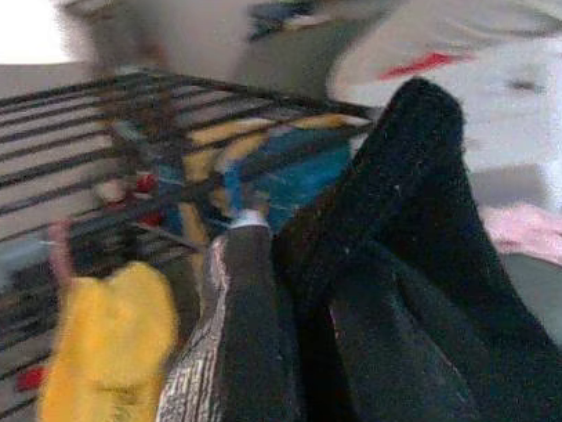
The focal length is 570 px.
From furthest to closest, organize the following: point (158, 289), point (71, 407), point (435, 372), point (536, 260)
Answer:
point (536, 260) → point (158, 289) → point (71, 407) → point (435, 372)

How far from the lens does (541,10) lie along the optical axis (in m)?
1.042

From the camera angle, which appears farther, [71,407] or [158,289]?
[158,289]

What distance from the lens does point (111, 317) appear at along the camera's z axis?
478 millimetres

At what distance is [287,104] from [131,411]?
527mm

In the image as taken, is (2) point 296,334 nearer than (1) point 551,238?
Yes

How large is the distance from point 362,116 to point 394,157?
70.9 centimetres

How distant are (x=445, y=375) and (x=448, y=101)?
0.036 meters

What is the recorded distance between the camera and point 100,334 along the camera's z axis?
45.6cm

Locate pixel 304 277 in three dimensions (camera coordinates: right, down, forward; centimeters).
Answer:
(0.3, 0.9, 7.3)

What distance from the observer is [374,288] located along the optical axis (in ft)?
0.232

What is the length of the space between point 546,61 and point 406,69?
0.226 metres

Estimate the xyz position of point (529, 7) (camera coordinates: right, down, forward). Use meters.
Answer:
(0.459, -0.375, 1.049)

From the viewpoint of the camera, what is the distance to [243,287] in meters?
0.071

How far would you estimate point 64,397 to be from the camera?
44.4cm

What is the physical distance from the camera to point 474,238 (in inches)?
3.95

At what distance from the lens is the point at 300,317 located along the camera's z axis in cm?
7.1

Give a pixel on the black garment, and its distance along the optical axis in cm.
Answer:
(414,343), 6.5 cm
